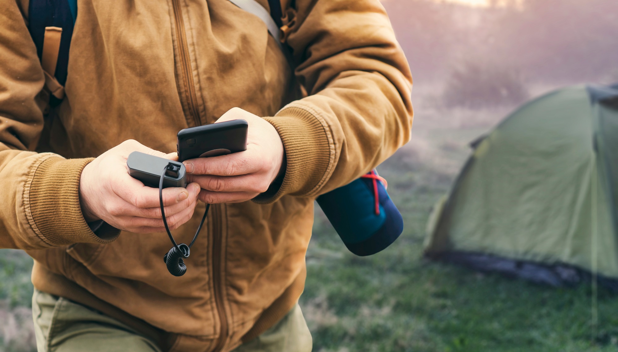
Does the blue insulated bottle holder at (x=363, y=214) surpass 4 centimetres in width?
yes
For my depth test, please say which of the blue insulated bottle holder at (x=363, y=214) and the coiled black cable at (x=177, y=249) is the farther object.
the blue insulated bottle holder
What's the distance to the red cord on bottle holder at (x=375, y=187) from the camera position? No need to be exact. Say it as you would aloud.
eighty-seven centimetres
What would the ribbed jacket cuff at (x=301, y=153) measure tip to tip? No need to be exact. Say it as you would aloud.
eleven centimetres
Of the smartphone at (x=212, y=139) and the ribbed jacket cuff at (x=301, y=153), which sits deeper in the scene?
the ribbed jacket cuff
